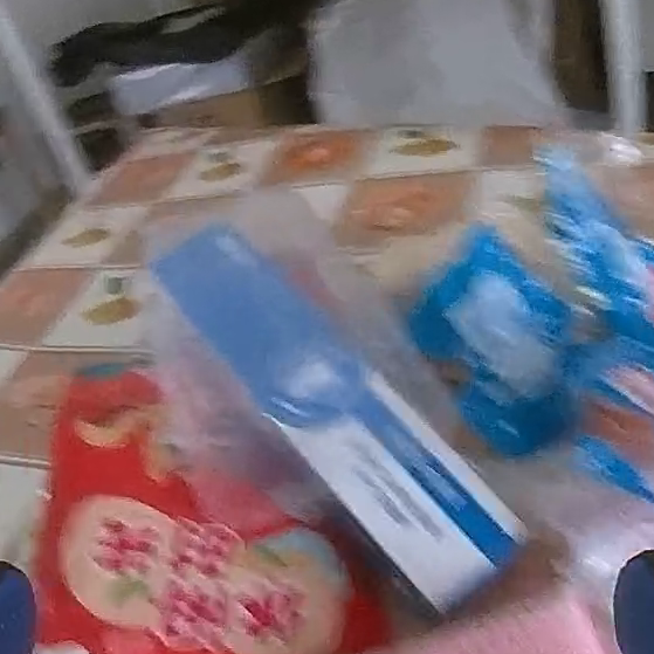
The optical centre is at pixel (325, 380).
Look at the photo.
Q1. Find the red snack pouch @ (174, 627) in the camera frame (x right, y up, z backward) and report its coordinates in metres.
A1. [-0.051, -0.091, -0.240]

